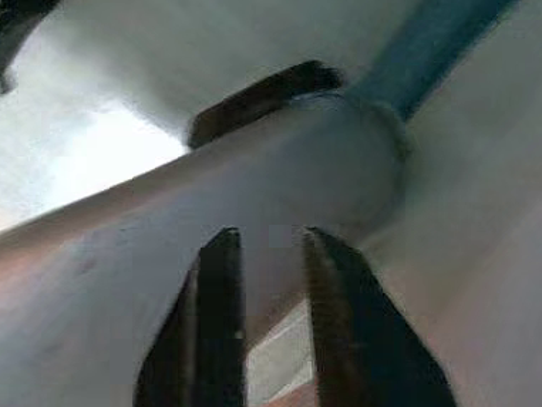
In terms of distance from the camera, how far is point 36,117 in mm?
545

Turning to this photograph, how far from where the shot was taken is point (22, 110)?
54.3 centimetres

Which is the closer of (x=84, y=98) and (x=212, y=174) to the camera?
(x=212, y=174)

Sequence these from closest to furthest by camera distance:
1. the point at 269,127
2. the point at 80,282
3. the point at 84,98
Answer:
1. the point at 80,282
2. the point at 269,127
3. the point at 84,98

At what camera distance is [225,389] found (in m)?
0.073

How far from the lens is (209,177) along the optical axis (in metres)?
0.166

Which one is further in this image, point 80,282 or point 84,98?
point 84,98

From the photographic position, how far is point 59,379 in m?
0.117

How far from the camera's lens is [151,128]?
1.795ft

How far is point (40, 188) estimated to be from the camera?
56.3cm

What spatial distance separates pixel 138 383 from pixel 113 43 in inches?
19.60

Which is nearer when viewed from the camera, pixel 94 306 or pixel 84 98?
pixel 94 306

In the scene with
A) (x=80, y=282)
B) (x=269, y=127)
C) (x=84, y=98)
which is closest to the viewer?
(x=80, y=282)

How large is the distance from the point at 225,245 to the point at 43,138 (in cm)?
50.4

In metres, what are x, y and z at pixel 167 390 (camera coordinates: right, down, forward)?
(-0.013, 0.024, 0.073)

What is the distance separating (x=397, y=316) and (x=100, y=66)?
1.645 ft

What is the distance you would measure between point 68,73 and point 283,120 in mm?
392

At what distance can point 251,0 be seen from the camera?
522mm

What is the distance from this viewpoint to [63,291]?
0.403 feet

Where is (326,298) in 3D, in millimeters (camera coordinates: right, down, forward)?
(8, 14, 91)

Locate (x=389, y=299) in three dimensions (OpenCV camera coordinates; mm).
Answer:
(18, 14, 90)
